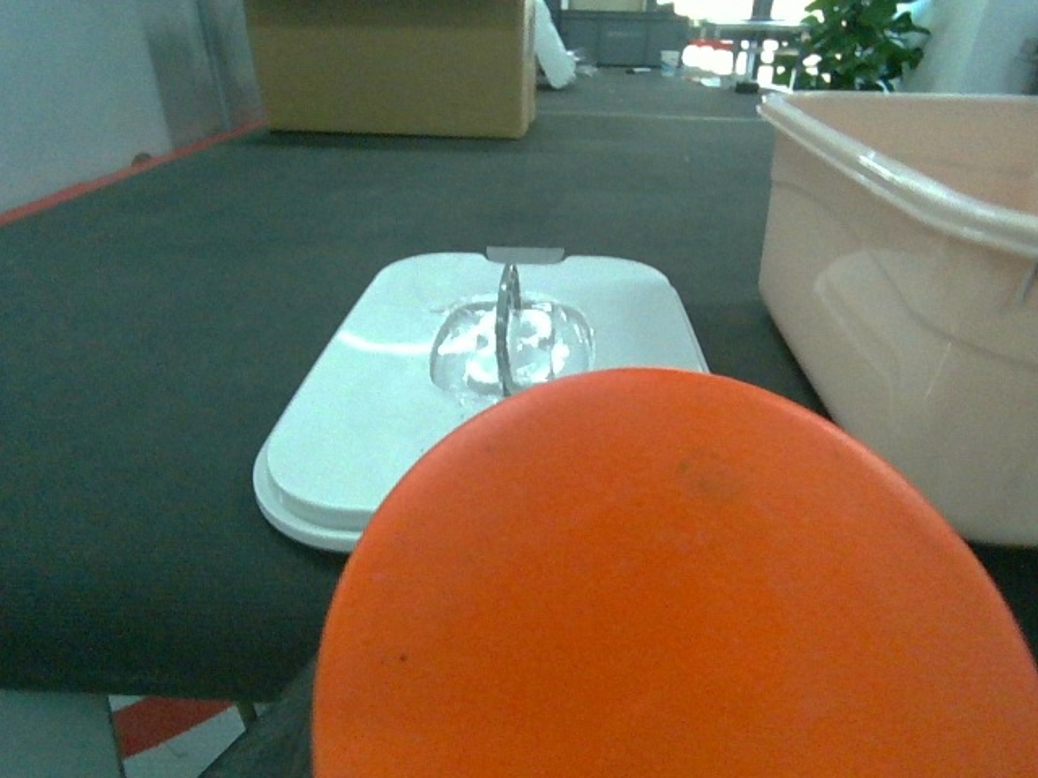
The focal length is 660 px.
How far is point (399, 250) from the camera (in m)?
0.628
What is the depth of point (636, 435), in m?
0.077
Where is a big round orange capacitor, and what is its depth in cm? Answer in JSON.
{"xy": [681, 584], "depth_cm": 6.5}
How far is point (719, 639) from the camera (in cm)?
6.2
